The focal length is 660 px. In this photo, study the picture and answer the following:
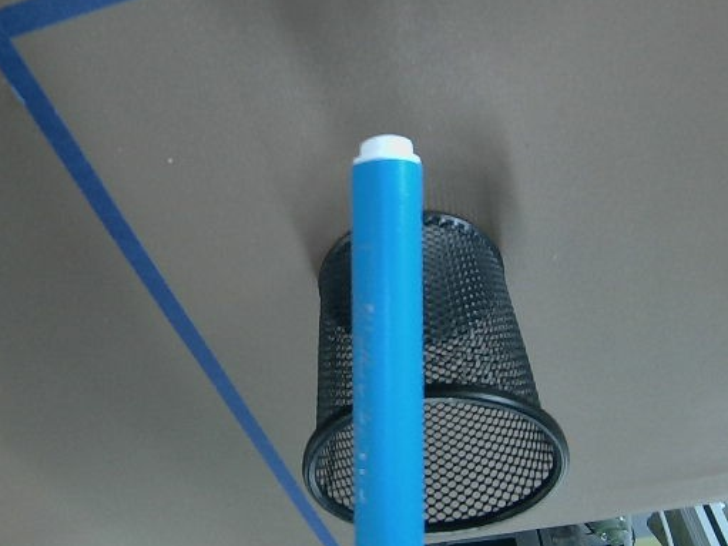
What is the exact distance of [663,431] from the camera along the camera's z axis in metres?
0.37

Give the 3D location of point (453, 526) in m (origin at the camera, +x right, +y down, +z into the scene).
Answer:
(0.034, 0.098, 0.256)

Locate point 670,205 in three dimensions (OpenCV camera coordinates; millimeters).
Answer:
(123, -27, 270)

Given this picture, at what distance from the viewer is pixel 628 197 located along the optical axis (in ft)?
0.88

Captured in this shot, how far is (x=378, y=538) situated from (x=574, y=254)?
189 millimetres

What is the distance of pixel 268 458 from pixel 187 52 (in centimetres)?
24.7

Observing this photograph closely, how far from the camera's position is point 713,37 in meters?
0.22

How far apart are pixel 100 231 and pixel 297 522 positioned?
25.4 centimetres

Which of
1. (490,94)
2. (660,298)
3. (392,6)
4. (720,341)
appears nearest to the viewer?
(392,6)

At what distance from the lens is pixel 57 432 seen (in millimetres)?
364

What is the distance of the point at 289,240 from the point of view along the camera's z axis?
276mm

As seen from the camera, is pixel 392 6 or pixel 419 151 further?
pixel 419 151

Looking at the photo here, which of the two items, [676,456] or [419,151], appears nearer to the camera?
[419,151]

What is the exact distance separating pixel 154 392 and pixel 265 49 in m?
0.20

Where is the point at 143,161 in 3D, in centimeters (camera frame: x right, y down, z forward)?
(-8.5, -4.3, 24.8)

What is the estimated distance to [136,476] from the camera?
39.6cm

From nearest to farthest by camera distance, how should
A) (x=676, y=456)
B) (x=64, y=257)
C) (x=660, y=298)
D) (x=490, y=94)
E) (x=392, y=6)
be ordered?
(x=392, y=6), (x=490, y=94), (x=64, y=257), (x=660, y=298), (x=676, y=456)

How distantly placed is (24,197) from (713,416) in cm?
36.0

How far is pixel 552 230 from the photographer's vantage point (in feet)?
0.91

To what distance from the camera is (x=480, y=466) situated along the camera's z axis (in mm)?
266

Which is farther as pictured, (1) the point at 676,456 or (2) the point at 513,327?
(1) the point at 676,456

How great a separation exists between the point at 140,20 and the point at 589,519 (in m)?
0.40

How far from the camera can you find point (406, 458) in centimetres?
13.0
